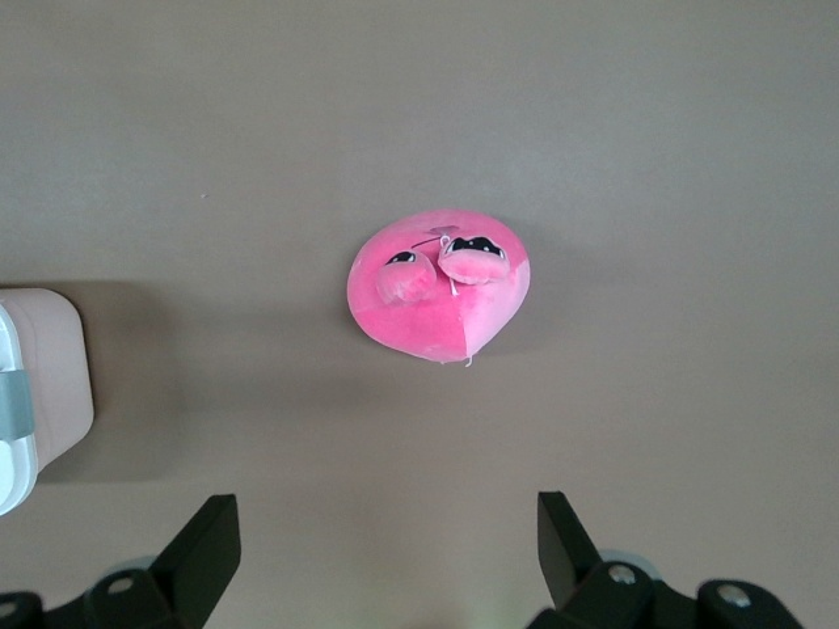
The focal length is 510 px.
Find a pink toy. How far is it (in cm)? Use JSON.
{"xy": [438, 281], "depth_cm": 43.9}
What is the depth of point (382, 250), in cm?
48.0
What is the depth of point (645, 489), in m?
0.631
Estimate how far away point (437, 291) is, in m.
0.441
